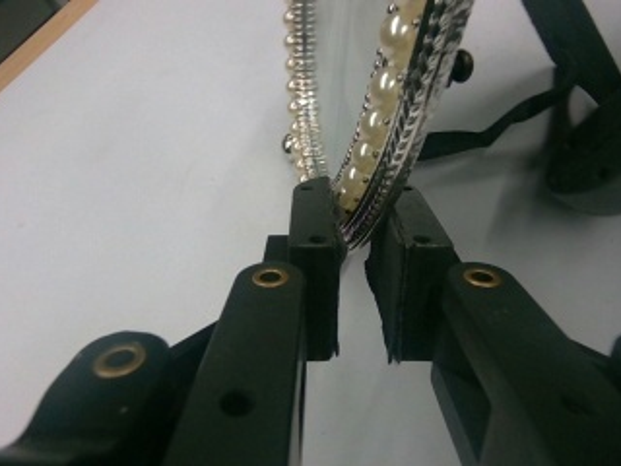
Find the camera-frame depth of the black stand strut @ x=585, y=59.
13.9 centimetres or so.
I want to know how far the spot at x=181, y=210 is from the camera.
The camera is 19.0 centimetres from the spot at x=181, y=210.
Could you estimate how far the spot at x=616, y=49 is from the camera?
Roughly 16.5 centimetres from the viewpoint.
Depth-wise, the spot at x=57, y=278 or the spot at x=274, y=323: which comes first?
The spot at x=274, y=323, it seems.
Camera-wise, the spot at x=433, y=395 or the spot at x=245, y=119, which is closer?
The spot at x=433, y=395, by the look of it.
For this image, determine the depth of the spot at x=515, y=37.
Estimated at 18.6 centimetres.
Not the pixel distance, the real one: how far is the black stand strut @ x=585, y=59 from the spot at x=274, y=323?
Approximately 14.3 centimetres.
